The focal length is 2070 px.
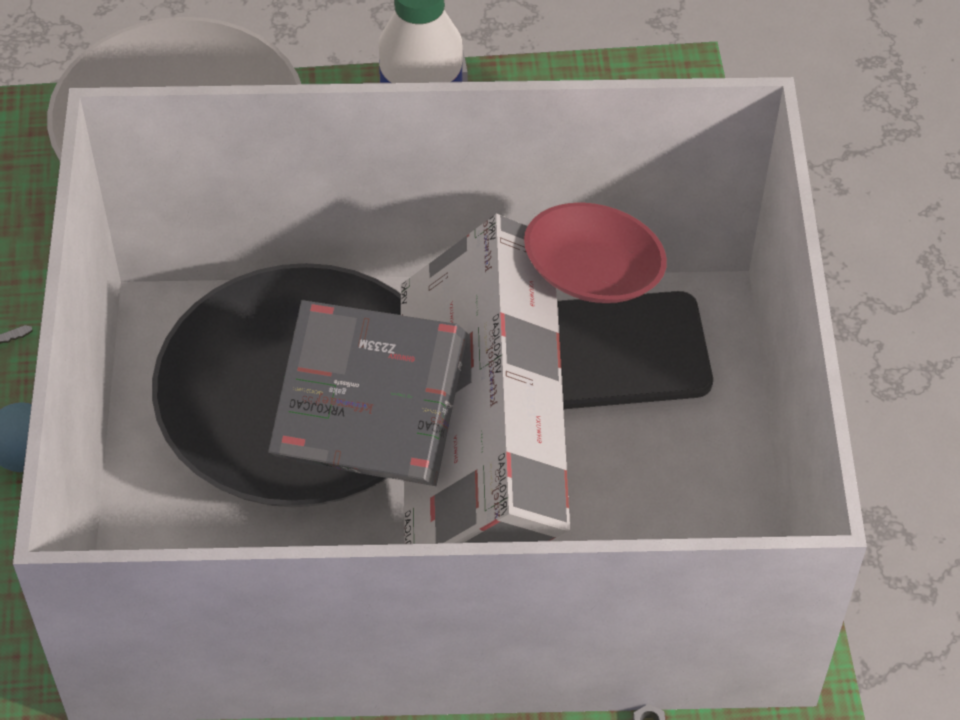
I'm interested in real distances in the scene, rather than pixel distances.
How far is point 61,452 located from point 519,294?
25.4cm

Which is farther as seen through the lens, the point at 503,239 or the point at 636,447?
the point at 636,447

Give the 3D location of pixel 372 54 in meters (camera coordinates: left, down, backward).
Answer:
(0.139, -0.394, -2.667)

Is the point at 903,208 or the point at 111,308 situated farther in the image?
the point at 903,208

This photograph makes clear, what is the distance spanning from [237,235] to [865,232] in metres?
1.409

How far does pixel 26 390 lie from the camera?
122.6cm

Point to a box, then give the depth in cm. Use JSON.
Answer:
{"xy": [494, 396], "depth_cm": 107.1}

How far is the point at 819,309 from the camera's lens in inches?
41.45

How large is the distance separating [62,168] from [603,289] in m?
0.297

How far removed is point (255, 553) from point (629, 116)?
35.2cm

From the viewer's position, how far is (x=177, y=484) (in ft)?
3.890

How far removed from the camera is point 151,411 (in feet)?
3.985

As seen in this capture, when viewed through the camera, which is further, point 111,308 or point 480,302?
point 111,308

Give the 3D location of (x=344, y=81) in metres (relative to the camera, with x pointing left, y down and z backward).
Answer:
(0.090, -0.185, -1.372)

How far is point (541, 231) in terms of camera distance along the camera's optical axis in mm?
1130

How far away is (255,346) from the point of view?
1.228 metres

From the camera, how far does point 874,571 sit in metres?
2.231

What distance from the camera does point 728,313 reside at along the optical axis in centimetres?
125.9
